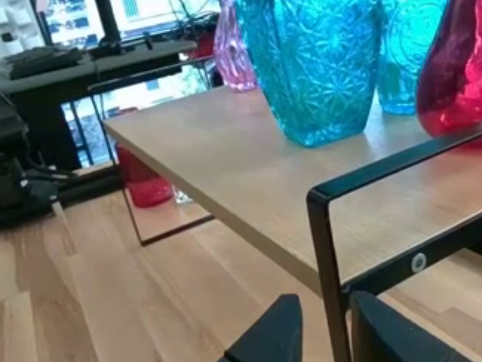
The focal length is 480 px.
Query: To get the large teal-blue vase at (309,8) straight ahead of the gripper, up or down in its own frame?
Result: Shift up.
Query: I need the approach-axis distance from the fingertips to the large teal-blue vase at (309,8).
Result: 7.3 in ahead.
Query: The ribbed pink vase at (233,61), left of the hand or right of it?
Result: The answer is left.
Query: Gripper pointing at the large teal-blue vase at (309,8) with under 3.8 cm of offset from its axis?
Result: no
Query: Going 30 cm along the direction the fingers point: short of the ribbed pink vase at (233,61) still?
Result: yes
